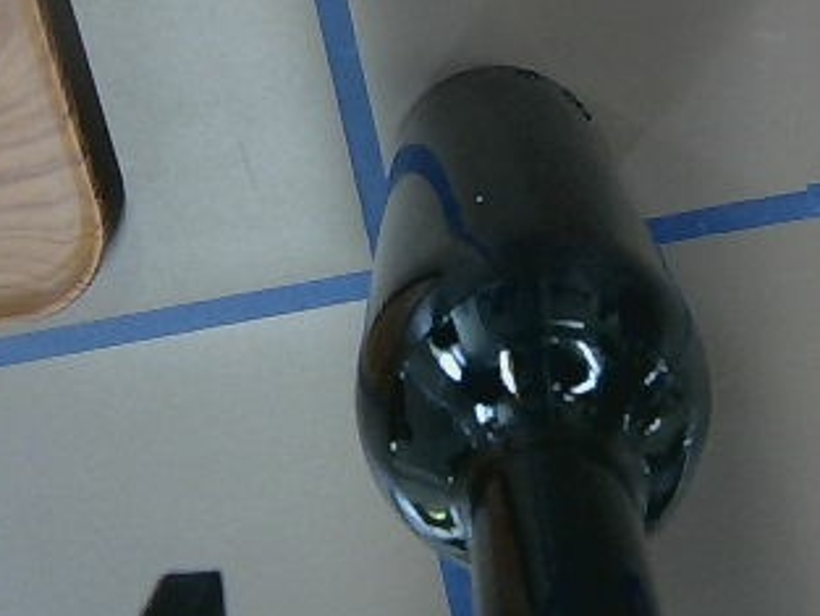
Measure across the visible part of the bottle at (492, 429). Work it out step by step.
Real size: about 6.8 cm
Opposite edges: (360, 429), (706, 429)
Apparent size = 706 - 360 = 346 px
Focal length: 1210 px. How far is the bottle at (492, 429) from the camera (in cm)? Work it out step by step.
Distance from the camera = focal length * real size / apparent size = 1210 * 6.8 / 346 = 23.8 cm
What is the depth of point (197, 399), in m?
0.409
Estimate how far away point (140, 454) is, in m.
0.415
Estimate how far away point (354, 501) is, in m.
0.425
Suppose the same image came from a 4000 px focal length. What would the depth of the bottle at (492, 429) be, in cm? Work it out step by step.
Distance from the camera = focal length * real size / apparent size = 4000 * 6.8 / 346 = 78.6 cm
